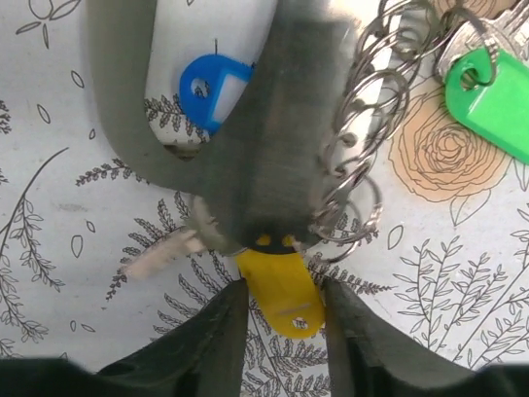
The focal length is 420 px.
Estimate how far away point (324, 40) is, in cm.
11.8
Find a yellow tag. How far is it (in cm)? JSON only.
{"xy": [276, 274], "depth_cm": 14.1}
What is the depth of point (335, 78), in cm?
12.2
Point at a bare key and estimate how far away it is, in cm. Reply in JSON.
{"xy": [511, 28], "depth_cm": 11.8}
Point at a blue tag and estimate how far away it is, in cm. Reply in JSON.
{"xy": [214, 67], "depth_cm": 12.0}
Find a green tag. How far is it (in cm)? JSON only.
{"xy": [517, 111], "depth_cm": 12.3}
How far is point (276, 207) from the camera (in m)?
0.14
